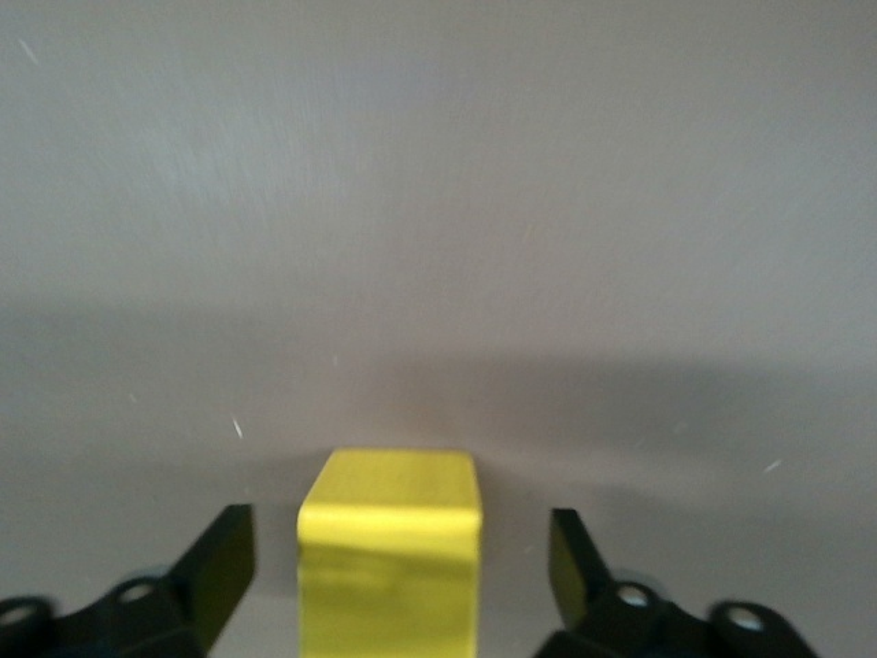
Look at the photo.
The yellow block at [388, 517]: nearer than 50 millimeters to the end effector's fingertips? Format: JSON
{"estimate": true}
